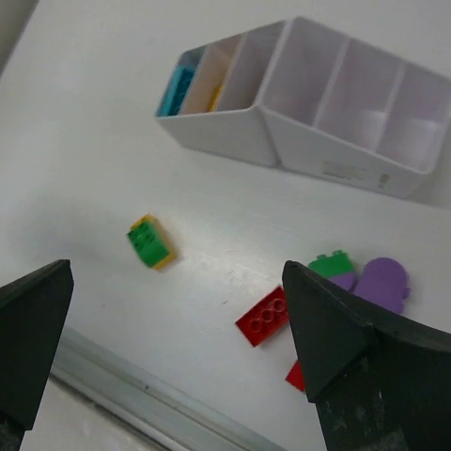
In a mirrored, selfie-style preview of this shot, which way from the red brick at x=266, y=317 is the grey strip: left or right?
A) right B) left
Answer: A)
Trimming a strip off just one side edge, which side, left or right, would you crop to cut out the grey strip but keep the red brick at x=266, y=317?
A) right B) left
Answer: B)
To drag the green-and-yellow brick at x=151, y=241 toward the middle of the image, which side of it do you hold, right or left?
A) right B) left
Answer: A)
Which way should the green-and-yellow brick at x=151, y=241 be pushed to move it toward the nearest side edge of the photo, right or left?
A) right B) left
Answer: B)
